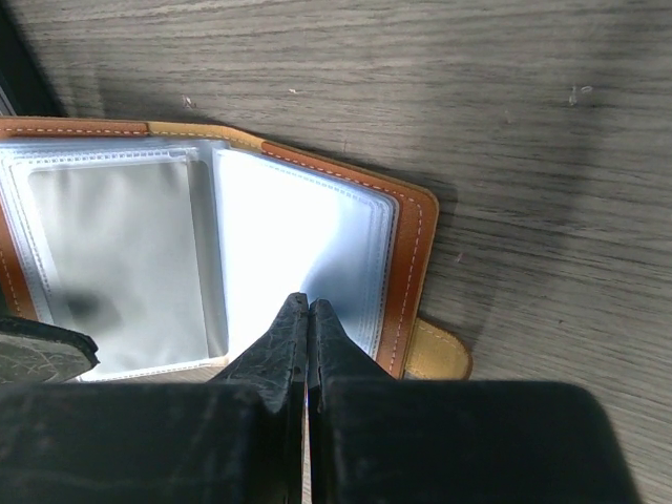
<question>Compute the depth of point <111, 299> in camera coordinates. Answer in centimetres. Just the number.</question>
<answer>15.6</answer>
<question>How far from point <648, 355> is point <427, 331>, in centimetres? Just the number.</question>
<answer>5.5</answer>
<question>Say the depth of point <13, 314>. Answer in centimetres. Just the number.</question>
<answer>15.4</answer>
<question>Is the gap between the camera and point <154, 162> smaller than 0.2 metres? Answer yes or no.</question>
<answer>Yes</answer>
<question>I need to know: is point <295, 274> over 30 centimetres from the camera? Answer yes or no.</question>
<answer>No</answer>
